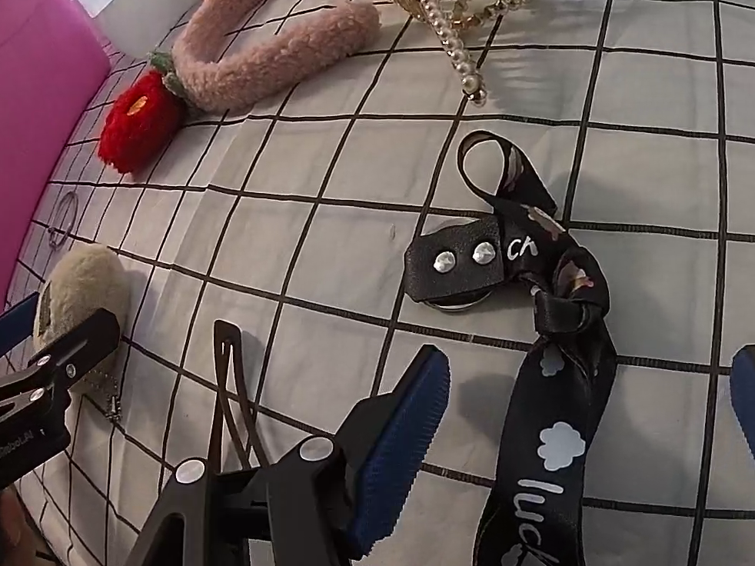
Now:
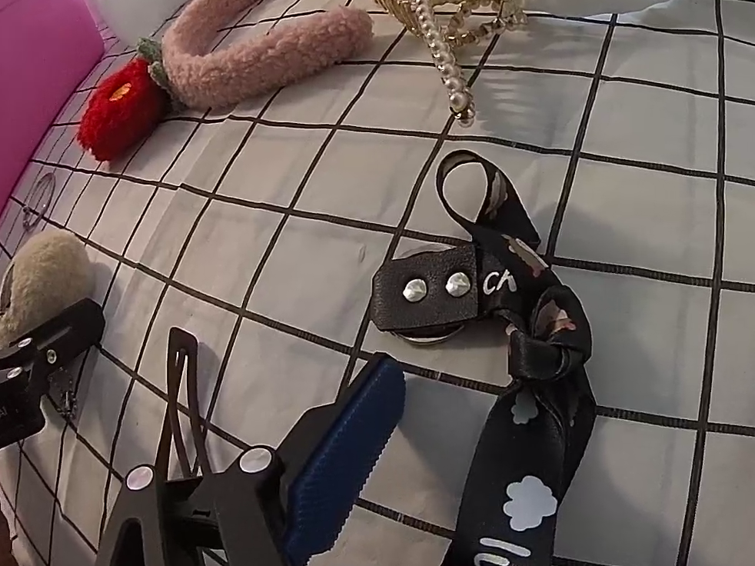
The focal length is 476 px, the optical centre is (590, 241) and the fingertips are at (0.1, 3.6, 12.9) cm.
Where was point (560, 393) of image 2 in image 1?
[584, 345]
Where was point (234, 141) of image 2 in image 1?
[257, 140]
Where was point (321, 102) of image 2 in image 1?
[338, 94]
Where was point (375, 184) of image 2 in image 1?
[399, 167]
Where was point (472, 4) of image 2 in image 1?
out of view
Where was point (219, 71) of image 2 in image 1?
[235, 75]
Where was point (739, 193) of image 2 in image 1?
[740, 151]
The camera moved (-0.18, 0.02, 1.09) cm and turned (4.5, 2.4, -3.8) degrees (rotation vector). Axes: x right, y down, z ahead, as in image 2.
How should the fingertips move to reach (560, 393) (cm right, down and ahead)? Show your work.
In image 1: (584, 345)
Lens distortion: small
Corrected for the turn = (584, 345) rotated by (-4.5, -2.4, 3.8) degrees = (555, 384)
Parallax in y = 384 − 393 = -9 px, too small to triangulate
Estimated depth ≈ 10.6 cm
Right of the camera = (x − centre x) × depth ÷ focal length = (560 − 590) × 10.6 ÷ 476 = -0.7 cm
Down from the camera = (y − centre y) × depth ÷ focal length = (393 − 241) × 10.6 ÷ 476 = 3.4 cm
Offset = (right, down, depth) − fingertips = (-0.7, 3.4, 10.6) − (0.1, 3.6, 12.9) = (-0.8, -0.2, -2.3) cm
If I closed now, would that point be between the fingertips? yes
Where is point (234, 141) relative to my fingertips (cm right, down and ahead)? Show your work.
In image 1: (257, 140)
Lens distortion: too large to triangulate
Estimated depth ≈ 15.9 cm
Right of the camera ≈ -15.3 cm
Down from the camera ≈ -4.3 cm
Offset = (right, down, depth) − fingertips = (-15.3, -4.3, 15.9) − (0.1, 3.6, 12.9) = (-15.4, -7.9, 3.0) cm
If I closed now, would that point be between the fingertips? no
